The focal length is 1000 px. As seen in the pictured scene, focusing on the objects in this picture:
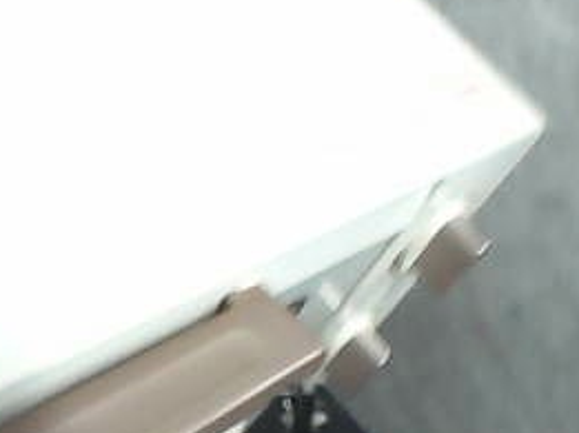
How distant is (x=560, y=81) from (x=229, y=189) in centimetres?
59.0

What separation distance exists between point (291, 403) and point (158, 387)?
4.17 inches

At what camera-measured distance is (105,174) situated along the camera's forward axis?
251 millimetres

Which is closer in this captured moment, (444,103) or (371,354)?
(444,103)

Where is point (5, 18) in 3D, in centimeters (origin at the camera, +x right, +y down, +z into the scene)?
(-7.7, -5.4, 27.6)

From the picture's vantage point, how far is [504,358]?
1.874 ft

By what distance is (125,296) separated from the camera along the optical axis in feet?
0.747

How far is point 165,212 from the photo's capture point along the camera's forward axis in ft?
0.820

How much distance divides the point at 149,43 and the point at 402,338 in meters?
0.297

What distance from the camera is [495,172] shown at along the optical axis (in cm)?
35.2

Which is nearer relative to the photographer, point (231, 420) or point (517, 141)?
point (231, 420)

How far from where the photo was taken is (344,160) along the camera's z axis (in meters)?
0.293

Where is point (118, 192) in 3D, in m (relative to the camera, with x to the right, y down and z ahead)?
(-0.042, -0.006, 0.249)

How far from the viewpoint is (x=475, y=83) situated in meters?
0.350

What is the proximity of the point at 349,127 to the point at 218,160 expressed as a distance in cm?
5.2

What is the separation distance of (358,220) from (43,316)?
0.102 metres

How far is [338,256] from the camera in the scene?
29.9cm

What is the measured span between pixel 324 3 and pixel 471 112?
0.063 meters

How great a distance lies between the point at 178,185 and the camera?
25.9 cm

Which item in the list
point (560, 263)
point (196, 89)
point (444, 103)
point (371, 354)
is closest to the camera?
point (196, 89)

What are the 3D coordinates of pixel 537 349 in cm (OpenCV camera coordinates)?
(14.5, 7.8, 58.7)

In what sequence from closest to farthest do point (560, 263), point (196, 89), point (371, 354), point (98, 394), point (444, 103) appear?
point (98, 394) → point (196, 89) → point (444, 103) → point (371, 354) → point (560, 263)

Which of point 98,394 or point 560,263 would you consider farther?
point 560,263
